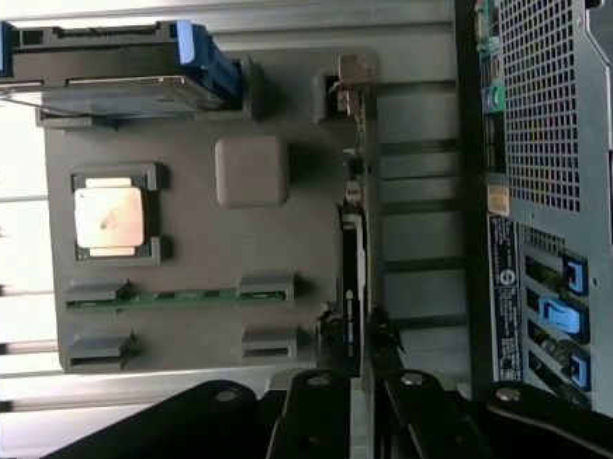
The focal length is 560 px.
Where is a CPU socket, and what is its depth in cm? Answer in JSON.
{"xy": [114, 197], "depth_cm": 34.5}
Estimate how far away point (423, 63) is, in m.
0.37
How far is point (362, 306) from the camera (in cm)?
29.2
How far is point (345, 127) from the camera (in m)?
0.37
